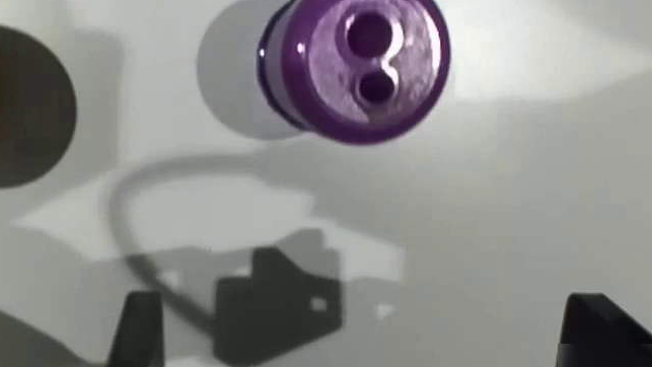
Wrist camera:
which one closer to camera, point (414, 288) or point (126, 345)? Point (126, 345)
how far away is point (512, 156) from the camera in this shot 271 mm
What's the distance to point (429, 169) from the camera position? 265 mm
Compare point (180, 39) with point (651, 149): which one is closer to the camera? Point (180, 39)
